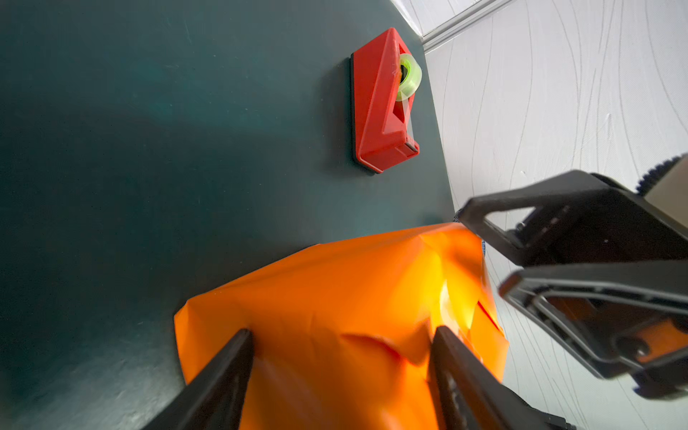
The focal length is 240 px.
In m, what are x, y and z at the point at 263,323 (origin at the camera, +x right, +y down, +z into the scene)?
(-0.027, 0.039, 0.087)

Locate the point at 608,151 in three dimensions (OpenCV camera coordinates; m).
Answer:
(0.535, -0.104, 0.476)

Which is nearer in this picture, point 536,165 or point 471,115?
point 536,165

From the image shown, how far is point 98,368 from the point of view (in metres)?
0.11

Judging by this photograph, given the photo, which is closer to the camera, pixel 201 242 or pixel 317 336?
pixel 317 336

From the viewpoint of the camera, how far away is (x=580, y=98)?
0.49 m

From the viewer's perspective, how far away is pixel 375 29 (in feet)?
1.36

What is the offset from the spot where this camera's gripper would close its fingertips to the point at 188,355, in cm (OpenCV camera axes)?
(-7.8, 2.1, 3.2)

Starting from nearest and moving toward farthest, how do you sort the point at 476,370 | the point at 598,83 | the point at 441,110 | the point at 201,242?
the point at 476,370 < the point at 201,242 < the point at 598,83 < the point at 441,110

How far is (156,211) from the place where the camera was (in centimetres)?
13.7

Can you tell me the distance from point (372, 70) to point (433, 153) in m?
0.30

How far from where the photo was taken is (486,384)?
62 mm

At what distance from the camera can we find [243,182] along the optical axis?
18.0 cm

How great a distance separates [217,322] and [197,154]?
0.340ft

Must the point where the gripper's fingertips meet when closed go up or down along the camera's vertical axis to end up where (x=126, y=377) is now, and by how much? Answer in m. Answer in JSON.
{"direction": "down", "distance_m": 0.026}

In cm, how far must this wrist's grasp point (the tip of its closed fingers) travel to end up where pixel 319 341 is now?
2.4

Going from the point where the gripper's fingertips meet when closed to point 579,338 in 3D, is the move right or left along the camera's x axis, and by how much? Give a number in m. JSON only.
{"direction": "right", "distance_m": 0.122}

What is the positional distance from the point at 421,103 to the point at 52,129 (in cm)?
57.4

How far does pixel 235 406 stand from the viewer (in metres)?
0.08

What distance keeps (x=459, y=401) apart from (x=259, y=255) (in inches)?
5.78

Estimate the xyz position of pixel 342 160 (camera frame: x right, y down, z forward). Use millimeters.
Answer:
(5, -51, 279)

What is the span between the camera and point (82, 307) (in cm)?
10.9

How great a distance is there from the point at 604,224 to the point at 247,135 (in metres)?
0.23

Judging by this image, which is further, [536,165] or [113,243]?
[536,165]

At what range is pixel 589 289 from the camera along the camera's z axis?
0.11 meters

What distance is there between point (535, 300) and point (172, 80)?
9.31 inches

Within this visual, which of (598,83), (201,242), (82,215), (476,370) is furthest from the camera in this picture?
(598,83)
